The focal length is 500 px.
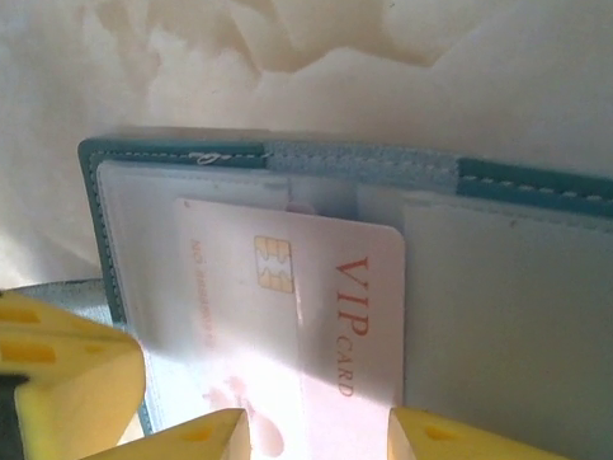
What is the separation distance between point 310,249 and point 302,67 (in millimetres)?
35

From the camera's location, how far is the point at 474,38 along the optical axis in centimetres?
7.8

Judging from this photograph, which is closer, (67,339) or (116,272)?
(67,339)

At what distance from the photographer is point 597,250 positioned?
2.99 inches

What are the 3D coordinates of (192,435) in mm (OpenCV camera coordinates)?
(-18, 33, 79)

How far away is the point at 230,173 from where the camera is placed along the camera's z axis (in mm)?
106

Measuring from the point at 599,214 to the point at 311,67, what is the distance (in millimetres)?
55

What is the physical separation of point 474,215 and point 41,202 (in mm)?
131

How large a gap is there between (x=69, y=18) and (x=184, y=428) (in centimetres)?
10.1

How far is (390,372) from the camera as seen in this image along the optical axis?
0.10 meters

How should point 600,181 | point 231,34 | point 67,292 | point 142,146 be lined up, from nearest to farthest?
point 600,181, point 231,34, point 142,146, point 67,292

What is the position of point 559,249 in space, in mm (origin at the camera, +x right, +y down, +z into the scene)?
(40, 3, 79)

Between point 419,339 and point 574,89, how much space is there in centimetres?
5.0

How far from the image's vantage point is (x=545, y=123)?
7.7cm

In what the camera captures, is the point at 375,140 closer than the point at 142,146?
Yes

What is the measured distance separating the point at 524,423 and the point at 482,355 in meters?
0.01

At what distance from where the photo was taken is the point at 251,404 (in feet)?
0.39

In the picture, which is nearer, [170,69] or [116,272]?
[170,69]

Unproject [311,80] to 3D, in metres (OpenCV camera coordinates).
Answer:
(0.001, -0.028, 0.095)

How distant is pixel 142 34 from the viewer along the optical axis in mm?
113

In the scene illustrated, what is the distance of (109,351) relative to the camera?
0.361ft

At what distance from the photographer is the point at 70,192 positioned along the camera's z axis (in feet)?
0.48

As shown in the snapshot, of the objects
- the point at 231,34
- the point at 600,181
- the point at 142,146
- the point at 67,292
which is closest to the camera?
the point at 600,181
